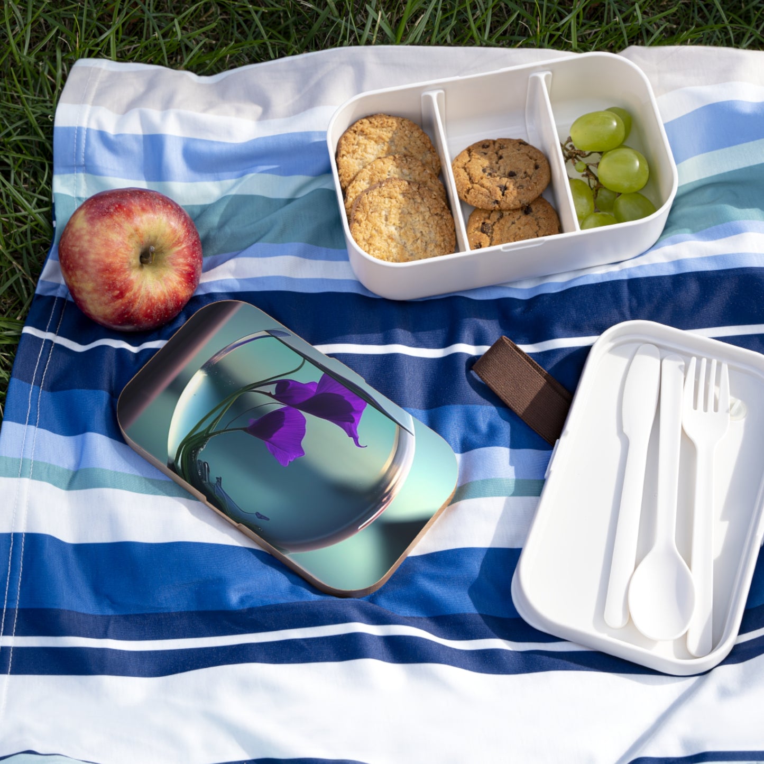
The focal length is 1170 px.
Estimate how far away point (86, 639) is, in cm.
59.7
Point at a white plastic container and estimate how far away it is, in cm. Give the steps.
Position in the image: (540, 126)
Endpoints: (344, 224), (659, 120)
Apparent size = √((659 - 344)² + (224 - 120)²) = 332 px
Actual size ≈ 18.0 cm
Depth = focal length × actual size / apparent size = 1170 × 18.0 / 332 = 63.4 cm
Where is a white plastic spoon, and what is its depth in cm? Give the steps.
Position in the image: (663, 559)
Endpoints: (659, 638), (672, 355)
Apparent size = √((672 - 659)² + (638 - 355)²) = 283 px
Actual size ≈ 14.0 cm
Depth = focal length × actual size / apparent size = 1170 × 14.0 / 283 = 57.9 cm
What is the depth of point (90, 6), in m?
0.713
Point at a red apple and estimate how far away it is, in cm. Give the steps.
Position in the image: (130, 258)
Endpoints: (90, 197), (169, 319)
Apparent size = √((169 - 90)² + (319 - 197)²) = 145 px
Actual size ≈ 7.7 cm
Depth = focal length × actual size / apparent size = 1170 × 7.7 / 145 = 62.1 cm
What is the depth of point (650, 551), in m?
0.578
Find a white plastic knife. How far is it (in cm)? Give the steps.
Position in the image: (632, 475)
Endpoints: (616, 626), (648, 344)
Apparent size = √((648 - 616)² + (626 - 344)²) = 284 px
Actual size ≈ 14.4 cm
Depth = focal length × actual size / apparent size = 1170 × 14.4 / 284 = 59.3 cm
